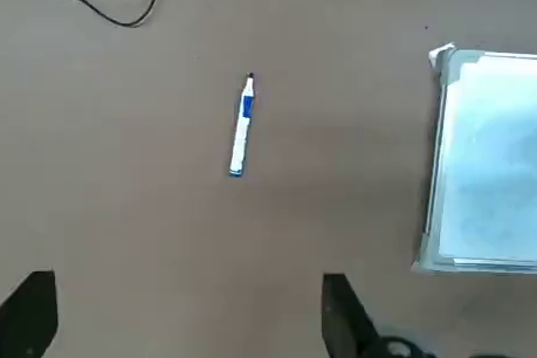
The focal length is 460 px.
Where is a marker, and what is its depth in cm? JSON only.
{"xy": [249, 96], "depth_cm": 59.6}
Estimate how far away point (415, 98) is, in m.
0.601
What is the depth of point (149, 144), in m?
0.608
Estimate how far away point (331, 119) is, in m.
0.604
